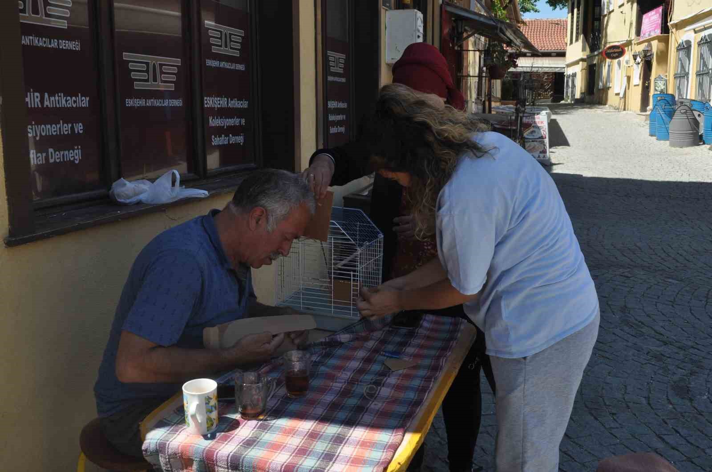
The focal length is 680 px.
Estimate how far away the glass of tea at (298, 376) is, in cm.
201.0
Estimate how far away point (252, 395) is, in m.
1.846
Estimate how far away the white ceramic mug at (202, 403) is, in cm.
172.0
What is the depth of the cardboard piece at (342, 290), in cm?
326.8
